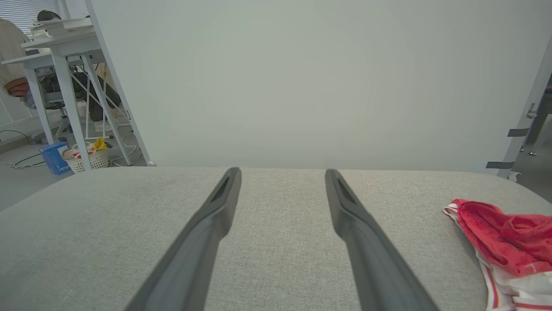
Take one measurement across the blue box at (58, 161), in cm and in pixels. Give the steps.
True size ≈ 22.1 cm
Opposite edges: (52, 143), (63, 172)
Size in the image = √((63 − 52)² + (172 − 143)²) = 31 px
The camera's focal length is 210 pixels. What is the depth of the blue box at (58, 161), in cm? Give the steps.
Depth = focal length × true size / size in the image = 210 × 22.1 / 31 = 149.7 cm
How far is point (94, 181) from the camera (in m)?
0.496
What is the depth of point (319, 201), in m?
0.349
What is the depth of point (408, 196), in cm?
34.3
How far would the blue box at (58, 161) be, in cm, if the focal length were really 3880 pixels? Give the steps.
Depth = focal length × true size / size in the image = 3880 × 22.1 / 31 = 2766.1 cm
